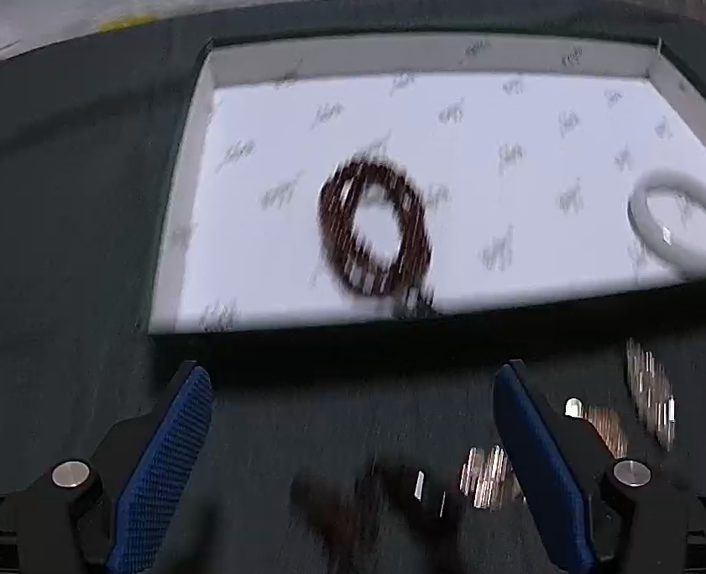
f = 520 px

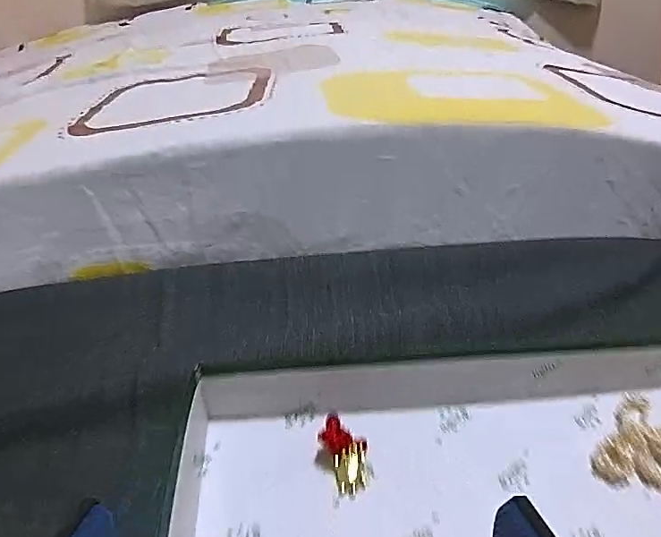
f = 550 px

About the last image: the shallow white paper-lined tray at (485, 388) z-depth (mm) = 262
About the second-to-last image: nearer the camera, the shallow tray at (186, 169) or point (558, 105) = shallow tray at (186, 169)
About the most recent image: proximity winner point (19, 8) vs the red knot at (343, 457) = red knot at (343, 457)
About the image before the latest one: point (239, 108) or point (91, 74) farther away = point (91, 74)
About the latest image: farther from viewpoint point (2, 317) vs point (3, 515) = point (2, 317)
